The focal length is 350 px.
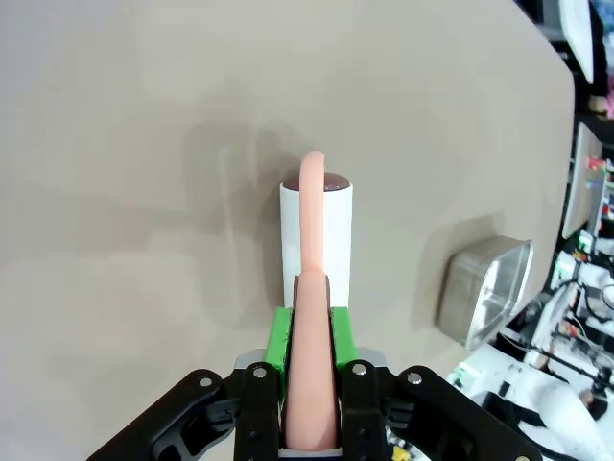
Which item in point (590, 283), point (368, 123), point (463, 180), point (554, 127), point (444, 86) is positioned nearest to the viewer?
point (368, 123)

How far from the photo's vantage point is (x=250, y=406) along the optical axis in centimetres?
8.9

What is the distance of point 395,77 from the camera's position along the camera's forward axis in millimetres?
259

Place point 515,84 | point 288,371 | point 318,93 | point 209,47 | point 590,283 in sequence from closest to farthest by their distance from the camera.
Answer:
point 288,371, point 209,47, point 318,93, point 515,84, point 590,283

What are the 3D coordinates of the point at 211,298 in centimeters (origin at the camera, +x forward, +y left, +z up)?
(21.6, 6.1, -4.0)

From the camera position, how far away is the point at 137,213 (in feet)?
0.569

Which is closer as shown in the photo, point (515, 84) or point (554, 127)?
point (515, 84)

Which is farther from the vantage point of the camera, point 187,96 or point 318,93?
point 318,93

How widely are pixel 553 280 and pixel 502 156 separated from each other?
5.260 ft

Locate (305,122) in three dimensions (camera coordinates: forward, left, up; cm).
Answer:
(22.1, 0.1, 7.5)

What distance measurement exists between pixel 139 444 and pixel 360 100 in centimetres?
24.5

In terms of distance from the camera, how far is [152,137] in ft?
0.546

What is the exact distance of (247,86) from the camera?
190mm

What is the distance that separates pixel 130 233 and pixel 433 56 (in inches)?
11.40

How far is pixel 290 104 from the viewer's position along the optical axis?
21.0cm

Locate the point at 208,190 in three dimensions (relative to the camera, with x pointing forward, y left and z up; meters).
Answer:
(0.195, 0.057, 0.026)

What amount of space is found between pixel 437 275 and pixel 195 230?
0.291 m

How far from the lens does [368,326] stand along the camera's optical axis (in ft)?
1.077

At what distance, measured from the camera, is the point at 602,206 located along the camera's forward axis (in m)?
2.884

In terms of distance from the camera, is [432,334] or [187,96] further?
[432,334]

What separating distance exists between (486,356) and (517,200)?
0.519 metres

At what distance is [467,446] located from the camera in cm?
7.5

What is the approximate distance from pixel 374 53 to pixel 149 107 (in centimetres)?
17.1
